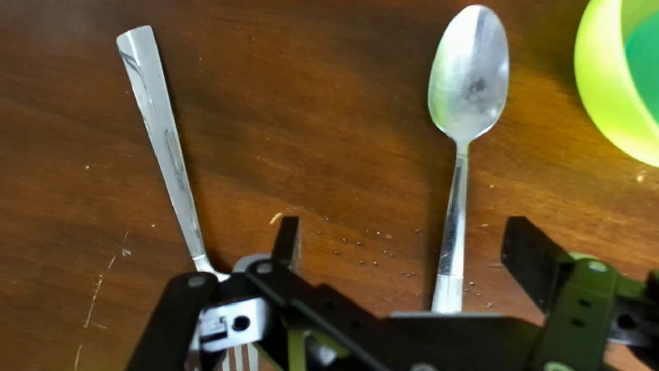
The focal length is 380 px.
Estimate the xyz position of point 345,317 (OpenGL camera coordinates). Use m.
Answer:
(0.003, -0.030, -0.087)

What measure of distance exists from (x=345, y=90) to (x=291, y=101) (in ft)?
0.085

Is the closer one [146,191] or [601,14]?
[601,14]

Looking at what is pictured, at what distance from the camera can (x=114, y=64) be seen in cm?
18.3

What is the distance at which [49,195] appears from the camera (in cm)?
18.6

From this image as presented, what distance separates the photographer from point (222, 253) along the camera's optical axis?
181 mm

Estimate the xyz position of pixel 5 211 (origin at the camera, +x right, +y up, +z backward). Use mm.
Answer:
(-162, -11, -188)

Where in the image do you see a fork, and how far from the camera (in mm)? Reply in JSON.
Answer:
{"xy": [166, 145], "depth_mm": 180}

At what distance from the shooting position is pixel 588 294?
9.4 centimetres

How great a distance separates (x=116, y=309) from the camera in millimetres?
185

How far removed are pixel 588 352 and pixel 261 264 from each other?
83mm

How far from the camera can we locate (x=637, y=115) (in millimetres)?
129

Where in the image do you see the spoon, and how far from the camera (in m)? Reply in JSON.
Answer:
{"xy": [468, 107], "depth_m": 0.162}

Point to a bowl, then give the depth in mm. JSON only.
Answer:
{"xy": [597, 82], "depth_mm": 144}

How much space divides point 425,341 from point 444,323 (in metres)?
0.013

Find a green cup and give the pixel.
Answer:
(646,72)

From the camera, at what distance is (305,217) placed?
0.179 meters

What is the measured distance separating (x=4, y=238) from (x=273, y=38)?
0.544ft

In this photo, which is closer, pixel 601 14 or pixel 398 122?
pixel 601 14

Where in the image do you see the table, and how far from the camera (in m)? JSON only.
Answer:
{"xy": [289, 129], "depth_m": 0.178}

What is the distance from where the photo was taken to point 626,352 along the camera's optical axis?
172mm
